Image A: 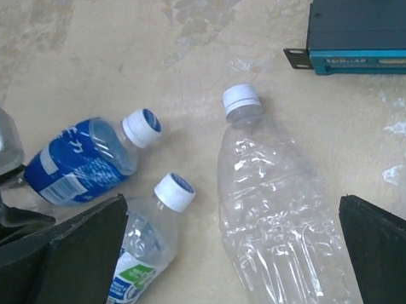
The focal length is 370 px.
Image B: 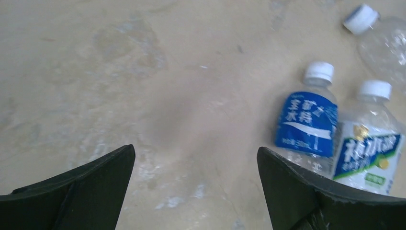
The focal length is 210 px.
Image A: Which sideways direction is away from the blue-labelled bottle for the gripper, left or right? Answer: right
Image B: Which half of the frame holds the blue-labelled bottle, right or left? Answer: right
